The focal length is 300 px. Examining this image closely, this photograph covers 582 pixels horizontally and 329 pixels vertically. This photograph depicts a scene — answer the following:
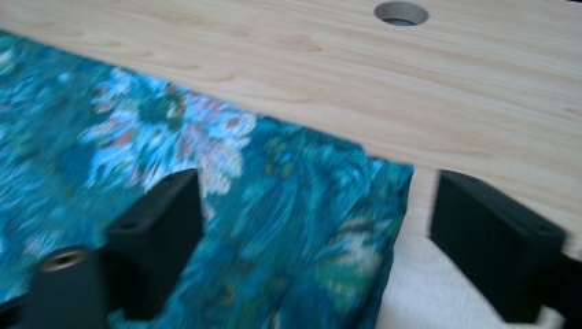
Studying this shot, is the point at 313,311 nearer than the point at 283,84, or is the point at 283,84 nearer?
the point at 313,311

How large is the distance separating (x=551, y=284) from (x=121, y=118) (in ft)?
0.725

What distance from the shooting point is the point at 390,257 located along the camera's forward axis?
0.137 m

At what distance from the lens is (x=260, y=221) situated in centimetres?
14.8

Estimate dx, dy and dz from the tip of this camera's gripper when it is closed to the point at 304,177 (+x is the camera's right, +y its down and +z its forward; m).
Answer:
(-0.001, 0.001, 0.050)

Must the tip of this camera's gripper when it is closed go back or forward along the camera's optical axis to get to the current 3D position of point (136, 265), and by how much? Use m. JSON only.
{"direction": "back", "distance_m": 0.048}

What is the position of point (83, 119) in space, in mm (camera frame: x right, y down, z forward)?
(-137, -29, 195)

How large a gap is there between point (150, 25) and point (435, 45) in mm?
261

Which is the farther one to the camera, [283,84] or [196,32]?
[196,32]

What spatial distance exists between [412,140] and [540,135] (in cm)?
8.0

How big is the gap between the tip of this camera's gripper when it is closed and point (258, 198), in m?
0.051

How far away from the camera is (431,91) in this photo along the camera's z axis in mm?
213

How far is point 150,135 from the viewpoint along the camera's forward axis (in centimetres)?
18.7

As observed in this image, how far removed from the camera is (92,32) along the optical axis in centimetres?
27.8

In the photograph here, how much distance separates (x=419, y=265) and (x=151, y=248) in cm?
11.7

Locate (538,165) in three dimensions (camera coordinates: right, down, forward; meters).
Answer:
(0.143, 0.001, 0.170)

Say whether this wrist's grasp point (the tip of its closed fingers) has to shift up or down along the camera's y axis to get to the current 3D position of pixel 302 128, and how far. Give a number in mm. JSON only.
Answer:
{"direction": "up", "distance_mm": 29}

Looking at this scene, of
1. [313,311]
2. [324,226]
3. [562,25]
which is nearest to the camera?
[313,311]

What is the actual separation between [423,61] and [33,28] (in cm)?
35.9

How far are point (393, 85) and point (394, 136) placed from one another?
0.171 feet

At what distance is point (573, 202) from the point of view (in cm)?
15.4

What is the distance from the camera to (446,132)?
0.187m

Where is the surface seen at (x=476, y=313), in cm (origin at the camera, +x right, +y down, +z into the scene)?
(7.7, 6.2, 12.3)

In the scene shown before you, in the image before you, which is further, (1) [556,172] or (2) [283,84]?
(2) [283,84]

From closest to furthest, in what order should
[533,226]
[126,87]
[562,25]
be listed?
[533,226]
[126,87]
[562,25]

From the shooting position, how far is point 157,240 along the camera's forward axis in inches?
2.64

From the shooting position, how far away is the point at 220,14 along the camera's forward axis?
294 mm
